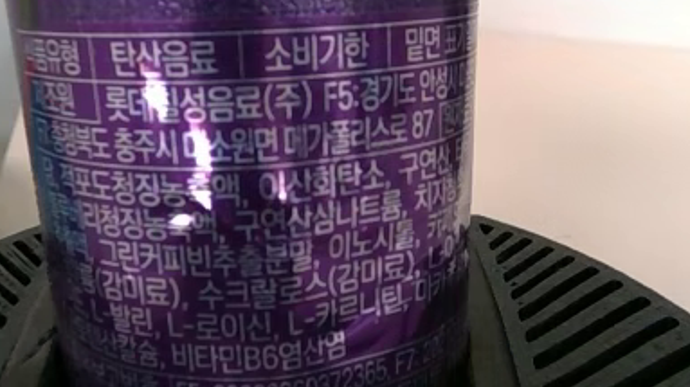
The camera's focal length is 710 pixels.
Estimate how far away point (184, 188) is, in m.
0.072
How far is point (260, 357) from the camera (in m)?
0.076
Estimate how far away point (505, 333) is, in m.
0.092
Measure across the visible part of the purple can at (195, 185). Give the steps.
Physical size ≈ 5.2 cm
Edges: (38, 185), (469, 185)
Size in the image = 469 - 38 = 431 px
